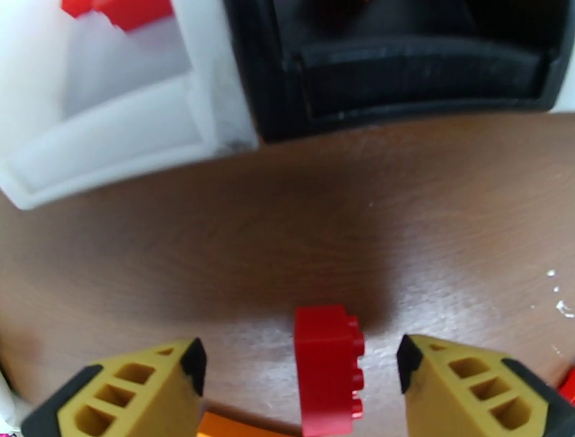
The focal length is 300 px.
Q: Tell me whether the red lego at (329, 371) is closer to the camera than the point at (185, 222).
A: Yes.
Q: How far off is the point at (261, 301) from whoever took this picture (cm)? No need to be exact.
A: It's roughly 12 cm from the lens.
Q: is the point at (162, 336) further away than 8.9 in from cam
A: No.
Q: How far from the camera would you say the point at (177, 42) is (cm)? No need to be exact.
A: 11 cm or so.
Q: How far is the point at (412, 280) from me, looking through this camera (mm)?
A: Roughly 117 mm from the viewpoint.
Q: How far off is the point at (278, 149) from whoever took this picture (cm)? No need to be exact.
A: About 12 cm from the camera.
